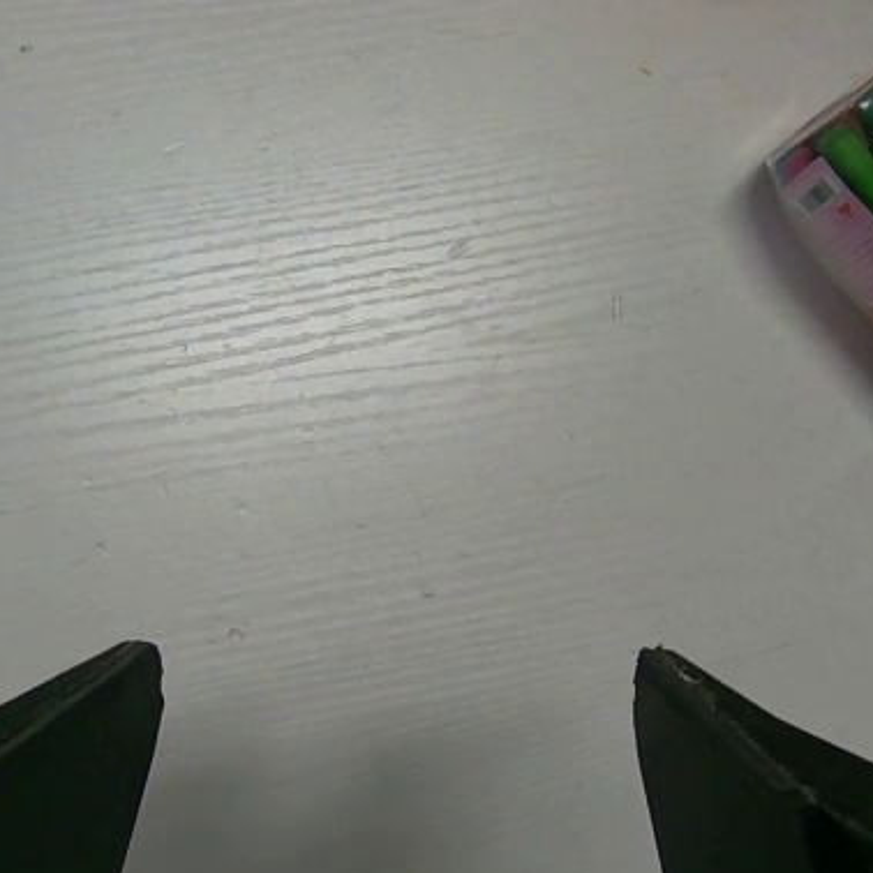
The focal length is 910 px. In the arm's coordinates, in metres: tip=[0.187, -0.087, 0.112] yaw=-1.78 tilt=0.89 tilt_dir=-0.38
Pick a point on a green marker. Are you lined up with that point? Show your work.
Green marker: at (841, 144)
Where the gripper would land if lowered vertically: (333, 619)
Offset right in the picture ≈ 0.127 m
Offset up in the picture ≈ 0.124 m
Picture right, in the arm's axes = (cos(yaw), sin(yaw)) = (cos(-1.78), sin(-1.78)) = (-0.208, -0.978)
Picture up, in the arm's axes = (-sin(yaw), cos(yaw)) = (0.978, -0.208)
Move = offset right × picture right + offset up × picture up = 0.127 × (-0.208, -0.978) + 0.124 × (0.978, -0.208) = (0.095, -0.150) m
Target = tip + move = (0.187, -0.087) + (0.095, -0.150) = (0.282, -0.237) m
Length of the move = √(0.095² + (-0.150)²) = 0.178 m
Lined up (within 0.02 m)? 0.178 ≥ 0.02, so no
